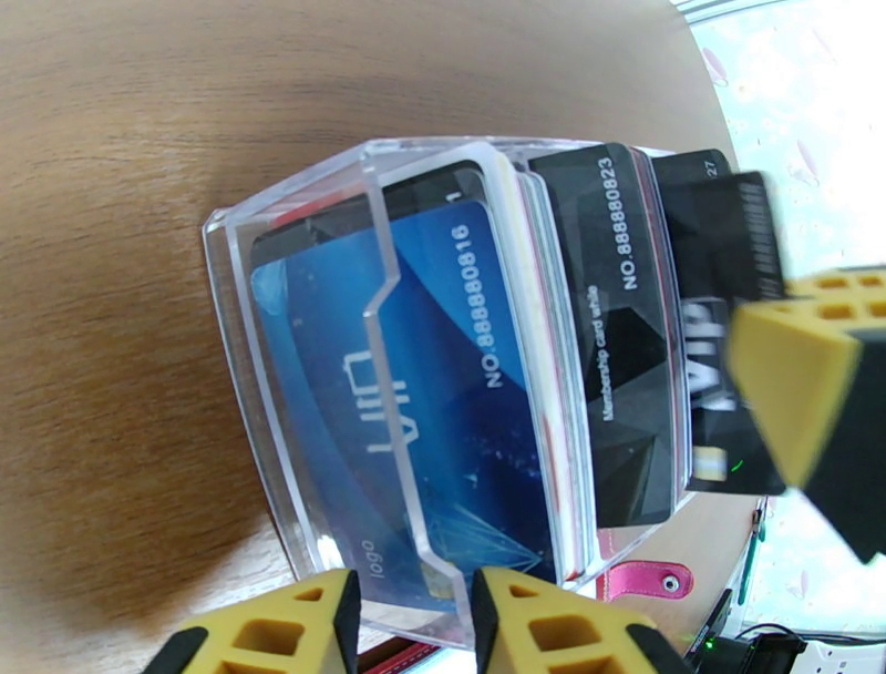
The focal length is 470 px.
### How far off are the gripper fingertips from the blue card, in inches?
Approximately 2.2 inches

